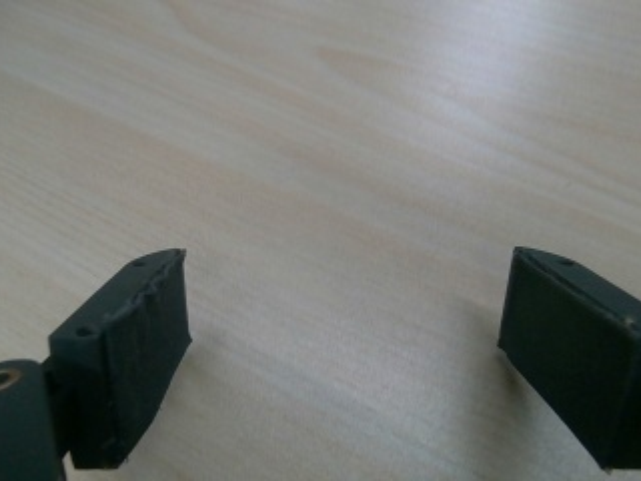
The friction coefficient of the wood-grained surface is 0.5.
What's the depth to the spot at pixel <373, 323> (inches)? Use a full sentence. Answer: The spot at pixel <373, 323> sits 4.3 inches from the camera.
how far between the bare wooden table at <331, 121> and the spot at pixel <373, 323>
Use inches. Use a full sentence. Answer: Measured point to point, the bare wooden table at <331, 121> and the spot at pixel <373, 323> are 2.7 inches apart.
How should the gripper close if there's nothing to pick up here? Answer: Close the jaws slowly and keep them from scraping the surface below.
How much distance lies between the spot at pixel <411, 209> and the spot at pixel <25, 235>, point to point (inches)? Use a full sentence. Answer: The real-world distance between the spot at pixel <411, 209> and the spot at pixel <25, 235> is approximately 4.4 inches.
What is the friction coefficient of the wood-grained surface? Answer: The friction coefficient of the wood-grained surface is 0.5.
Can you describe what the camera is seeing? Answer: The camera looks down at a pale, wood-grained surface with a soft patch of light near the top right. Two dark gripper fingers reach in from the lower left and lower right, and the space between them is empty.
Which one's nearer, the spot at pixel <411, 209> or the spot at pixel <529, 347>? Use a full sentence. Answer: In the depth comparison of the spot at pixel <411, 209> and the spot at pixel <529, 347>, the closer one is the spot at pixel <529, 347>.
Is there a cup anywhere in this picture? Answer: No, there is no cup in view.
